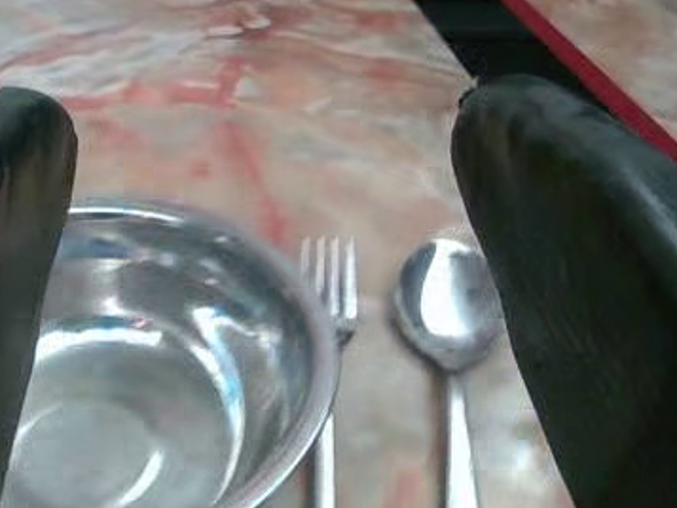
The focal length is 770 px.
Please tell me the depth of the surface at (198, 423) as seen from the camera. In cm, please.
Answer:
roughly 24.8 centimeters
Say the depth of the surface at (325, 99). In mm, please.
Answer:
roughly 481 millimeters
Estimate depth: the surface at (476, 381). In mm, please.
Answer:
roughly 281 millimeters
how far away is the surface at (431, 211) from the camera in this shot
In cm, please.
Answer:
roughly 37.7 centimeters
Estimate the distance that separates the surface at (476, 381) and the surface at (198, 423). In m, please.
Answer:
roughly 0.099 meters
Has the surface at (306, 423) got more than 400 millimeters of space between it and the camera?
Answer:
no
